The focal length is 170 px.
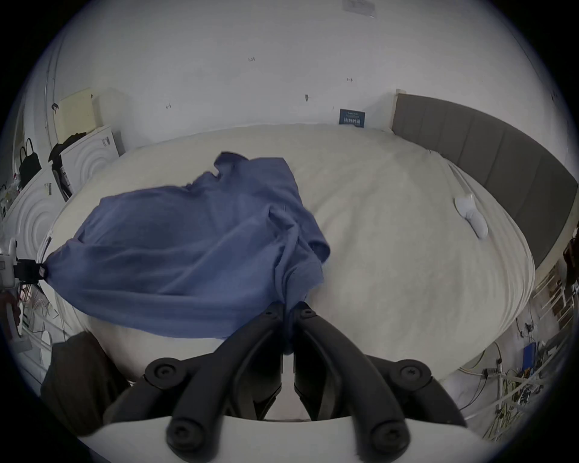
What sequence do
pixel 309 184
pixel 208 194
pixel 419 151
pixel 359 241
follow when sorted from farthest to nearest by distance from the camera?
pixel 419 151
pixel 309 184
pixel 208 194
pixel 359 241

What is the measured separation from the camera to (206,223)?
0.230m

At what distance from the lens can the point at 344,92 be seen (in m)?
0.825

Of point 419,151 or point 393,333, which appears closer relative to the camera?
point 393,333

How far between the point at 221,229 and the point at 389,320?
9.18 inches

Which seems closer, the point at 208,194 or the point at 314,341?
the point at 314,341

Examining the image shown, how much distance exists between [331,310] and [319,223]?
129mm

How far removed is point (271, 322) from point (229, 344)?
0.027m

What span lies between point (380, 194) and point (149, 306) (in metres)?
0.403

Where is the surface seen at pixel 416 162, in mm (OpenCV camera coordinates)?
(423, -229, 437)

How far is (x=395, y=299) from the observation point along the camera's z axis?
0.162 metres

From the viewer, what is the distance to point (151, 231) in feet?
0.699

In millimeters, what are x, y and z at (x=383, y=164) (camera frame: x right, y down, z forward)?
(260, -189, 409)

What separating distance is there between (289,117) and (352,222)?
1.020 m

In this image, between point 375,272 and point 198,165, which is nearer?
point 375,272

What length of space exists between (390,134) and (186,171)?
1059 millimetres

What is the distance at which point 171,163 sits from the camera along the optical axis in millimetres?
470

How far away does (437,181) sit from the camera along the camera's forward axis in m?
0.359

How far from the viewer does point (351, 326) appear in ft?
0.481

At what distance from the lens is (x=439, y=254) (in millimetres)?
200

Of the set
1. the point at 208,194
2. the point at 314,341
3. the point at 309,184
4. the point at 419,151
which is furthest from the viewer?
the point at 419,151

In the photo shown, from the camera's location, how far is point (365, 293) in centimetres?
17.1

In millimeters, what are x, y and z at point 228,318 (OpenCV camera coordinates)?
(-57, 80, 138)
